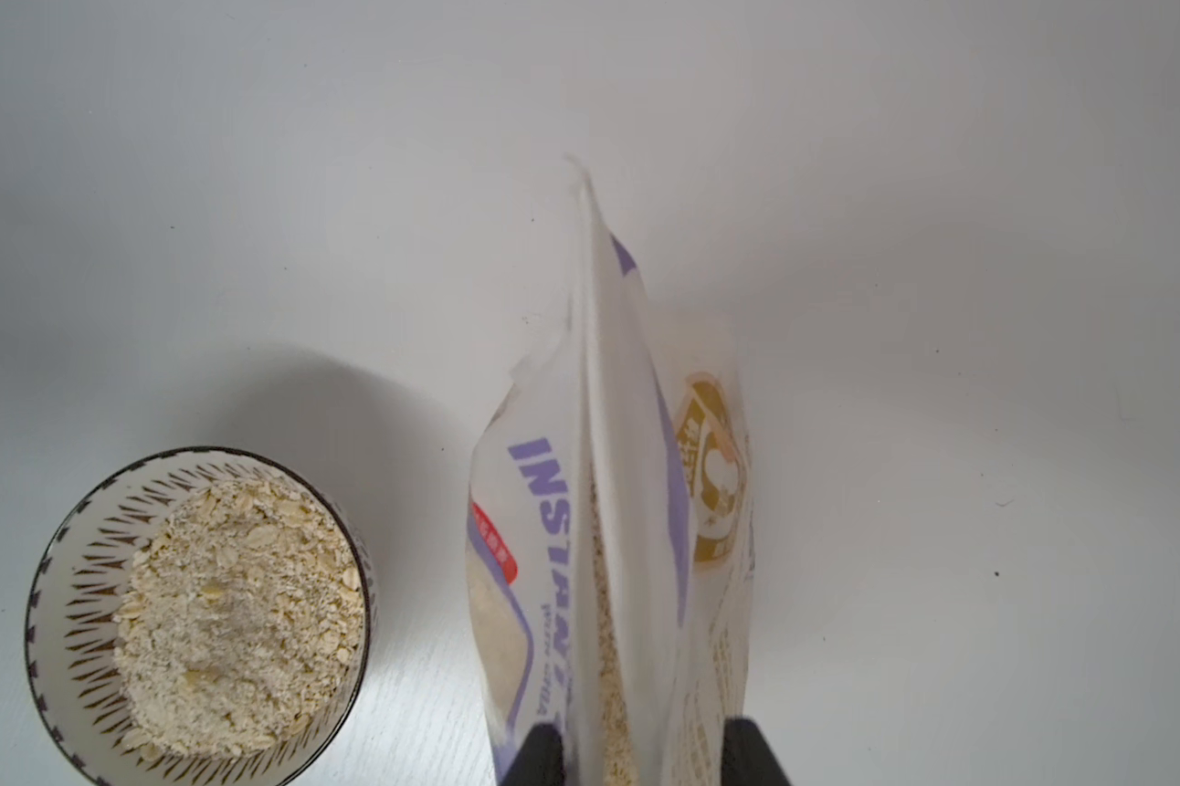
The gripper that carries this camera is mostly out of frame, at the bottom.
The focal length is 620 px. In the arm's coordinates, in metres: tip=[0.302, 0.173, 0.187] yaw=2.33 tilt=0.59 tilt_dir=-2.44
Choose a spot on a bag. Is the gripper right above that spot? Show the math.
Bag: pixel (613, 552)
Going straight down, the gripper lands at: (656, 764)
Error right in the image ≈ -0.007 m
Error up in the image ≈ 0.030 m
Image right, in the arm's axes = (cos(yaw), sin(yaw)) = (cos(2.33), sin(2.33)) = (-0.688, 0.725)
Image up, in the arm's axes = (-sin(yaw), cos(yaw)) = (-0.725, -0.688)
Move = error right · image right + error up · image up = -0.007 · (-0.688, 0.725) + 0.030 · (-0.725, -0.688) = (-0.017, -0.026) m
Target = tip + move = (0.302, 0.173) + (-0.017, -0.026) = (0.285, 0.147) m
Length of the move = √((-0.017)² + (-0.026)²) = 0.031 m
Lined up (within 0.02 m)? 0.031 ≥ 0.02, so no
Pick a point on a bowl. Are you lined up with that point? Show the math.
Bowl: pixel (77, 587)
Going straight down, the gripper lands at: (656, 764)
Error right in the image ≈ -0.202 m
Error up in the image ≈ 0.005 m
Image right, in the arm's axes = (cos(yaw), sin(yaw)) = (cos(2.33), sin(2.33)) = (-0.688, 0.725)
Image up, in the arm's axes = (-sin(yaw), cos(yaw)) = (-0.725, -0.688)
Move = error right · image right + error up · image up = -0.202 · (-0.688, 0.725) + 0.005 · (-0.725, -0.688) = (0.135, -0.150) m
Target = tip + move = (0.302, 0.173) + (0.135, -0.150) = (0.437, 0.023) m
Length of the move = √(0.135² + (-0.150)²) = 0.202 m
Lined up (within 0.02 m)? 0.202 ≥ 0.02, so no
